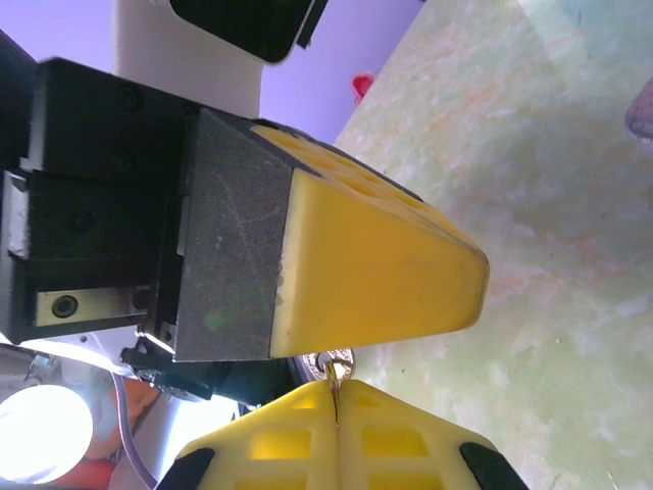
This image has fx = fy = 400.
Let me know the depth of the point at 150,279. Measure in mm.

Its depth is about 112 millimetres.

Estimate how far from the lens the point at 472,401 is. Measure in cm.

It's roughly 24.1 centimetres from the lens.

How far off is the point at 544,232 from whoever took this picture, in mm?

Around 253 millimetres.

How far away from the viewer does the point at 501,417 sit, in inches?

About 8.8 inches from the camera.

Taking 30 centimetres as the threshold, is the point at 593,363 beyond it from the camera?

nope

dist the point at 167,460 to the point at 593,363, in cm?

Close to 59.0 centimetres.

